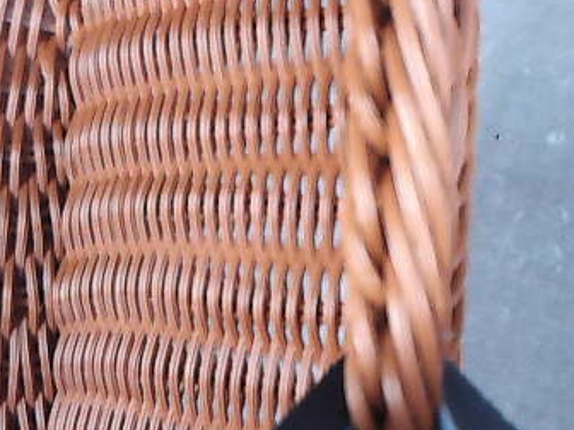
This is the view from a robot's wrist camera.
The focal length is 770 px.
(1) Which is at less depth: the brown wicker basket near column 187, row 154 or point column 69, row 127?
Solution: The brown wicker basket near column 187, row 154, by the look of it.
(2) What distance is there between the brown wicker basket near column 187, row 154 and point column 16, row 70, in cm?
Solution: 6.9 cm or so.
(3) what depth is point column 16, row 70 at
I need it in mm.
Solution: The depth is 255 mm.
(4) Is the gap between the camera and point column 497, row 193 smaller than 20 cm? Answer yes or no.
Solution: No
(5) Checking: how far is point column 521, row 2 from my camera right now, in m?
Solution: Around 0.579 m.
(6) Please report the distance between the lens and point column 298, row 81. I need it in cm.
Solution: Roughly 20.1 cm.
